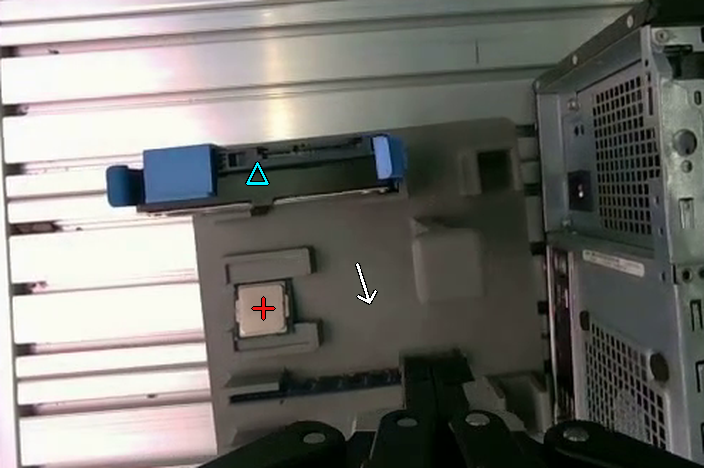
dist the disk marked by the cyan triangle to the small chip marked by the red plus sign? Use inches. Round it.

6

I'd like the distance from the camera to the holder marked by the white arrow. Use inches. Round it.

14

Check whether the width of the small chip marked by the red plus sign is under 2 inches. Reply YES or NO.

YES

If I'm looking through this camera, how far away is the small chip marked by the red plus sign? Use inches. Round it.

14

